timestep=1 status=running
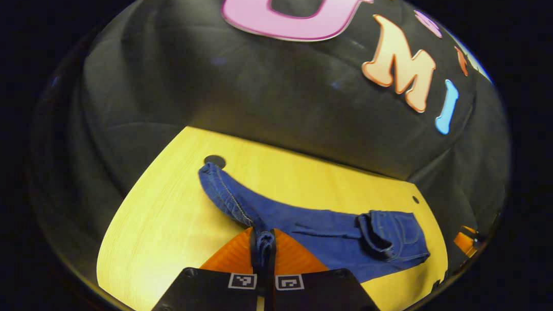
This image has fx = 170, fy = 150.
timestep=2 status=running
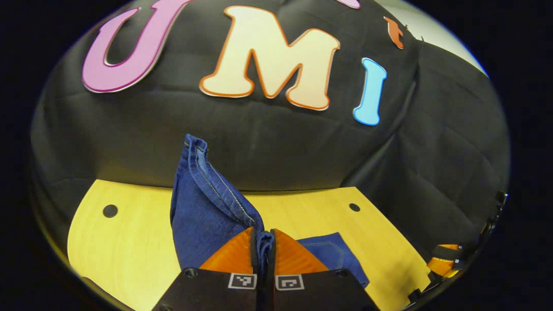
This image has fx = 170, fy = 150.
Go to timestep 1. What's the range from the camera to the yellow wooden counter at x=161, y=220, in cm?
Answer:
20.1cm
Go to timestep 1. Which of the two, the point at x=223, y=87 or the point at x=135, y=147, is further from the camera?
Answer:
the point at x=135, y=147
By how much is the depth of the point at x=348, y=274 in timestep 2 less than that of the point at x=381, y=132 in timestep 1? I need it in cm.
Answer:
39.1cm
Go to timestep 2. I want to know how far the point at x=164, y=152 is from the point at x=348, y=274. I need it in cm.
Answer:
43.4cm
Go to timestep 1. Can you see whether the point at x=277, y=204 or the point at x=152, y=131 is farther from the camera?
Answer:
the point at x=152, y=131
